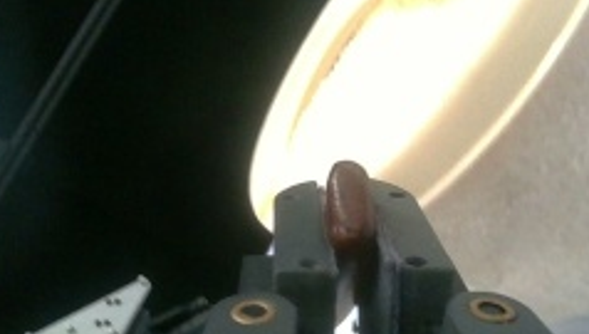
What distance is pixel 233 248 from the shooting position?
1.294m

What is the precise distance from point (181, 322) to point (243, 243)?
0.865 m

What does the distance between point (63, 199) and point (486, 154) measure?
1.134 m

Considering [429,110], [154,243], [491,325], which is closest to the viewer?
[491,325]

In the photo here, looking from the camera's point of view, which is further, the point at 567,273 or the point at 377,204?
the point at 567,273

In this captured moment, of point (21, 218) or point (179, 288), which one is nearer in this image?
point (21, 218)

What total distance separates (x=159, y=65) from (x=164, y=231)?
0.382 meters

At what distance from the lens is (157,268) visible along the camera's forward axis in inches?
48.02

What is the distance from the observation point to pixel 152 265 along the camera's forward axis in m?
1.217

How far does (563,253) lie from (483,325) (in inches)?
5.81

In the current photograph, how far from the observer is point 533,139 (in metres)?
0.170

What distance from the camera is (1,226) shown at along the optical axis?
1095 millimetres

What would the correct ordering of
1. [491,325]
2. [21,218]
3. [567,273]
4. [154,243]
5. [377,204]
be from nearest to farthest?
[491,325]
[377,204]
[567,273]
[21,218]
[154,243]

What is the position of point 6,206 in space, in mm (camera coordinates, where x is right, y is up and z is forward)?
(-596, -83, 1102)

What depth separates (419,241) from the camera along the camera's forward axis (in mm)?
84

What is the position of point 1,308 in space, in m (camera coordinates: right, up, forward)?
(-0.604, -0.291, 1.086)

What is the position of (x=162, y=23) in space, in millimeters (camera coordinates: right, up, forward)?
(-305, 330, 1256)

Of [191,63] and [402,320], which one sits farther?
[191,63]

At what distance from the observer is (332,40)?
311 mm

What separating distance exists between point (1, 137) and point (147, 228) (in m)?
0.356

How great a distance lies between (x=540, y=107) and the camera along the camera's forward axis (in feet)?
0.545

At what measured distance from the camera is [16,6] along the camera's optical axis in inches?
44.80

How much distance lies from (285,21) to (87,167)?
604 millimetres
